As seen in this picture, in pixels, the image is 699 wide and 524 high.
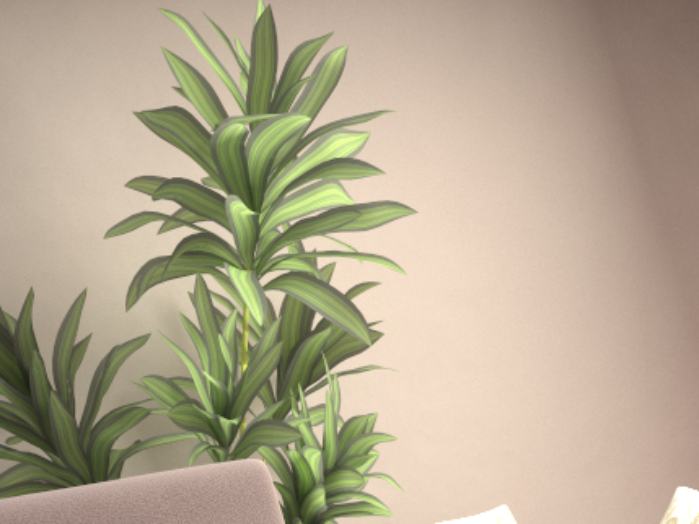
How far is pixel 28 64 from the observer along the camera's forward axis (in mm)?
3606

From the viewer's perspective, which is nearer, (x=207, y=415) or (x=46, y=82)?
(x=207, y=415)

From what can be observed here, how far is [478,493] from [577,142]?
1012 mm

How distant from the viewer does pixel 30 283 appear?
11.6ft

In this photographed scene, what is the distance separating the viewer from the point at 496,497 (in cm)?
401

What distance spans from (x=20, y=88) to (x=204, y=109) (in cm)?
67

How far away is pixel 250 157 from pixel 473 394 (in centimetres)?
122

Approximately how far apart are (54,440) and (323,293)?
615 mm

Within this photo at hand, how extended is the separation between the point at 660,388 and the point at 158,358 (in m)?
1.50

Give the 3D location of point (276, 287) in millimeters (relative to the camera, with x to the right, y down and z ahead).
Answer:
(-147, 56, 3101)

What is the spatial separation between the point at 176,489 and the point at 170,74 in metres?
1.35

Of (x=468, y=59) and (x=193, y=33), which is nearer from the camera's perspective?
(x=193, y=33)

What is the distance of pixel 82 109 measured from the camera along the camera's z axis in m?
3.65

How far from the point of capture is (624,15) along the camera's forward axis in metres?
4.35

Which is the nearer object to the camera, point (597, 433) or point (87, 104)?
point (87, 104)

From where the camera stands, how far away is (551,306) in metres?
4.15

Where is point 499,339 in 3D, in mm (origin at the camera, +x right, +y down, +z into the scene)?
(406, 206, 4069)

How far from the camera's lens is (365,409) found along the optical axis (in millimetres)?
3871

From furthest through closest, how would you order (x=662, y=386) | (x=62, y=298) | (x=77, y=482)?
(x=662, y=386) → (x=62, y=298) → (x=77, y=482)

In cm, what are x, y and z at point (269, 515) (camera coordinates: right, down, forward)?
(-15, 46, 274)

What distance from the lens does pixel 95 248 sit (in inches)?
142

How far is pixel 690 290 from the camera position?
4.36 metres

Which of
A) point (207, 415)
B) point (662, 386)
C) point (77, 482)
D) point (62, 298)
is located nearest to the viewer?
point (207, 415)
